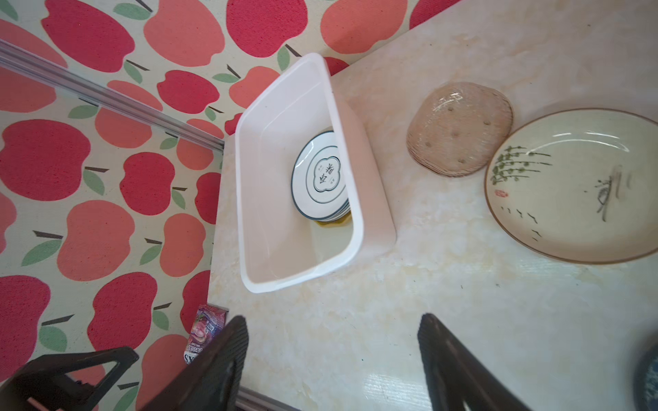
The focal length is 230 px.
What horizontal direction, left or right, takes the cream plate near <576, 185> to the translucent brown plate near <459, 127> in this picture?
Left
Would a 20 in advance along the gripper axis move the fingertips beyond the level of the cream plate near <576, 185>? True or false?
True
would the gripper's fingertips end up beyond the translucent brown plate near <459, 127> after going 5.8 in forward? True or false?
False
